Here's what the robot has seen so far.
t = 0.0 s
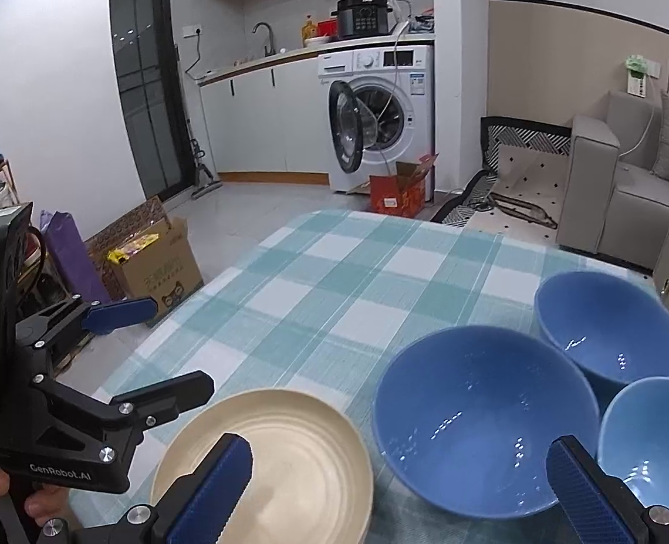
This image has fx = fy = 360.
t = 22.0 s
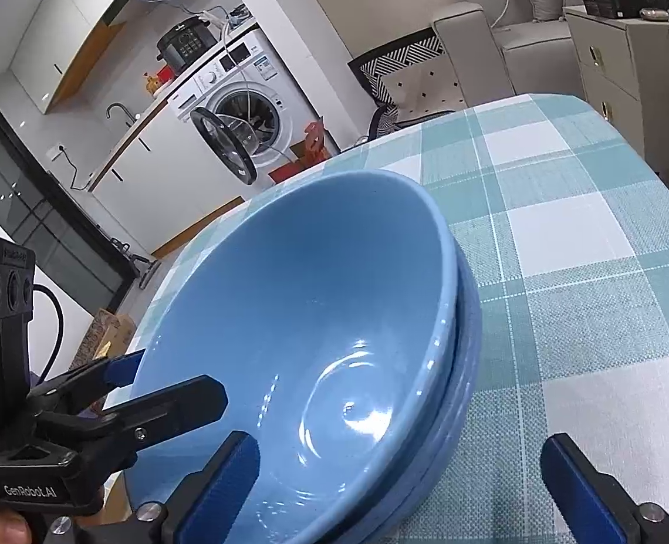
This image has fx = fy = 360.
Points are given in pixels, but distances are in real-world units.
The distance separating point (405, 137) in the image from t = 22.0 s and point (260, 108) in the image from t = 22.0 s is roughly 54 inches.
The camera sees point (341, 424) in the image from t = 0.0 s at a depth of 11 inches.
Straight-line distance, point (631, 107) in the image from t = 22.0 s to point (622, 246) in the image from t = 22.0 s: 28 inches.
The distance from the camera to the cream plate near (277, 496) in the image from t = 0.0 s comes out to 10 inches.
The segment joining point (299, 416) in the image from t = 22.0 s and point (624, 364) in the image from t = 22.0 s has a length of 7 inches.
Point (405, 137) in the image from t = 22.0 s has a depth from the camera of 18 inches.
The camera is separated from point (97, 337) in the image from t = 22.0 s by 60 inches.
